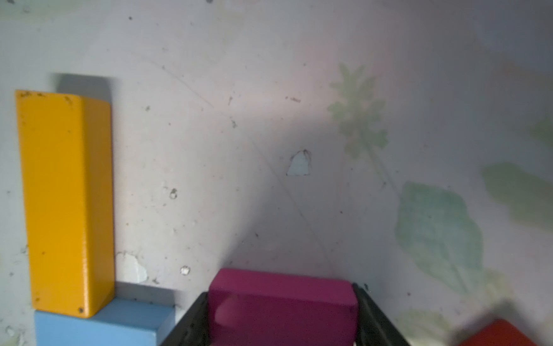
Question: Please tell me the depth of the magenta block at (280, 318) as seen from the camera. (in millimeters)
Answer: About 83 millimeters.

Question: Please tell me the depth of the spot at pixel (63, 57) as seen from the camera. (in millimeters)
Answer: About 95 millimeters.

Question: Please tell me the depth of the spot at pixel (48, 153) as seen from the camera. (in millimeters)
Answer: About 84 millimeters.

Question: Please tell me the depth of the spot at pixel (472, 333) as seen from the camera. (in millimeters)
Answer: About 94 millimeters.

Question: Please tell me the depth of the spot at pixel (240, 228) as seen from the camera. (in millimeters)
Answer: About 97 millimeters.

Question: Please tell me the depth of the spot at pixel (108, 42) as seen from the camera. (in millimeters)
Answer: About 92 millimeters.

